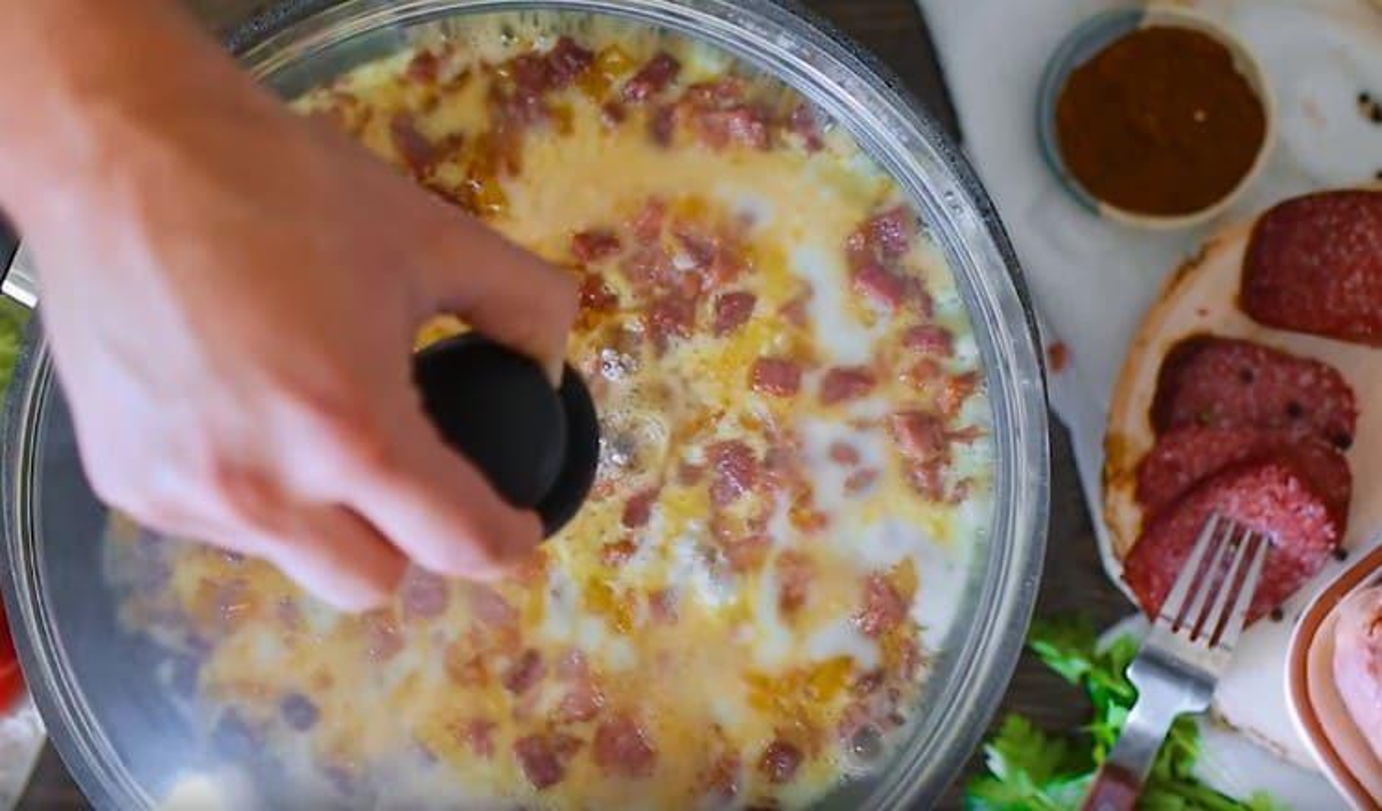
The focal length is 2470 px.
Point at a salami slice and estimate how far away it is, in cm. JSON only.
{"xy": [1233, 450], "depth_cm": 80.1}
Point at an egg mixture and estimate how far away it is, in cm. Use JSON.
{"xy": [699, 480], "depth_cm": 72.0}
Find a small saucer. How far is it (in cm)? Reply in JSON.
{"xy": [1097, 45], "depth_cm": 82.0}
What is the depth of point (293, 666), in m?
0.728
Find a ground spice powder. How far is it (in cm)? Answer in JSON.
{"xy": [1159, 122], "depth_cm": 81.6}
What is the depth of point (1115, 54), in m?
0.820
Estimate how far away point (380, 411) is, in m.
0.540
